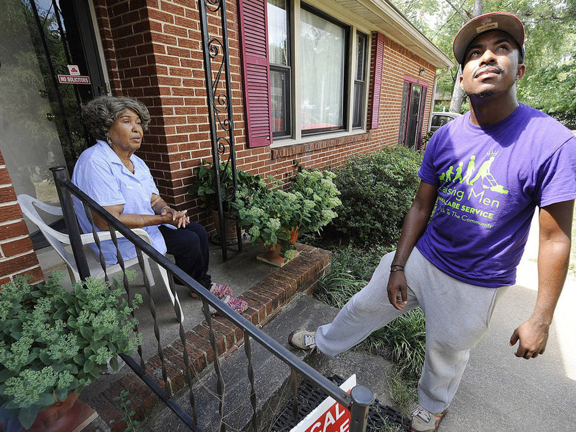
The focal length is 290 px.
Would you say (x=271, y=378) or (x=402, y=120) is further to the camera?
(x=402, y=120)

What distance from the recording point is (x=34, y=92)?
88.0 inches

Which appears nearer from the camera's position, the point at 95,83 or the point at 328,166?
the point at 95,83

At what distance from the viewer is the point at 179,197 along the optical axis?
2665mm

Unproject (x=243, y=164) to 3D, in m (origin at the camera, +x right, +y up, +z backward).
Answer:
(-0.49, 0.56, -3.19)

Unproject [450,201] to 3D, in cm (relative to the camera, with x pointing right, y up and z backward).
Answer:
(74, 7, -135)

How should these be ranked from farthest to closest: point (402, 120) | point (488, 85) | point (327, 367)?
point (402, 120)
point (327, 367)
point (488, 85)

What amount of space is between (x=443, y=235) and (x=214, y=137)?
167 cm

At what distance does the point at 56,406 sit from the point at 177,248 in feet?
3.52

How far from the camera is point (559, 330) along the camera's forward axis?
2475 millimetres

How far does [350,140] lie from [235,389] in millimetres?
4426

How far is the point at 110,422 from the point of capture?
49.4 inches

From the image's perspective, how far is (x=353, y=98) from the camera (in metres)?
5.26

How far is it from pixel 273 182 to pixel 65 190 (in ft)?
8.17

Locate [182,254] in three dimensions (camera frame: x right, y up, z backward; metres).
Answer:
(-0.72, -0.26, -1.99)

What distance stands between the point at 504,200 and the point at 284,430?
4.97 feet

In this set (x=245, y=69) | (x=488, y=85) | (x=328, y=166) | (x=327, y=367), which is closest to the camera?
(x=488, y=85)

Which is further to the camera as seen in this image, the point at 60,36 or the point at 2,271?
the point at 60,36

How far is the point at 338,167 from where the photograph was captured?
4.86 m

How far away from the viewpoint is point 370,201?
3607 mm

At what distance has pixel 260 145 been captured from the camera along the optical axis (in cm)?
332

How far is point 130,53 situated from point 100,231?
156 centimetres

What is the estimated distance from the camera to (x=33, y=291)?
118 centimetres
